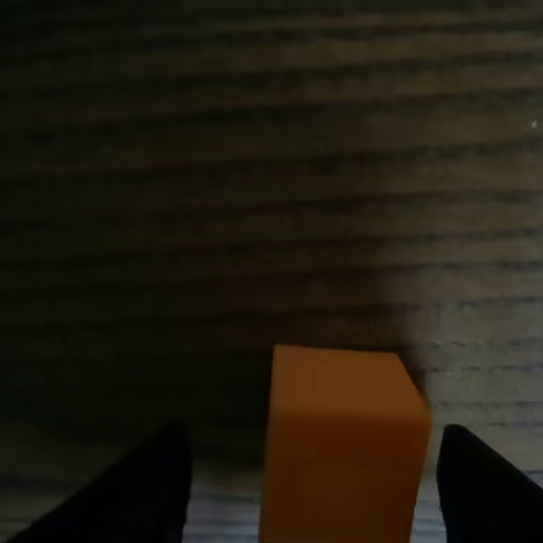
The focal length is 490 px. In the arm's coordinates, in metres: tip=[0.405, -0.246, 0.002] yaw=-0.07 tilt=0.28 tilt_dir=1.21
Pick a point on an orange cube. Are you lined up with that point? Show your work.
Orange cube: at (343, 454)
Going straight down, the gripper lands at: (311, 452)
Offset right in the image ≈ 0.003 m
Offset up in the image ≈ 0.011 m
Image right, in the arm's axes = (cos(yaw), sin(yaw)) = (cos(-0.07), sin(-0.07)) = (0.998, -0.070)
Image up, in the arm's axes = (-sin(yaw), cos(yaw)) = (0.070, 0.998)
Move = offset right × image right + offset up × image up = 0.003 × (0.998, -0.070) + 0.011 × (0.070, 0.998) = (0.004, 0.011) m
Target = tip + move = (0.405, -0.246) + (0.004, 0.011) = (0.409, -0.235) m
Distance to move = √(0.004² + 0.011²) = 0.012 m
Lined up (within 0.02 m)? 0.012 < 0.02, so yes
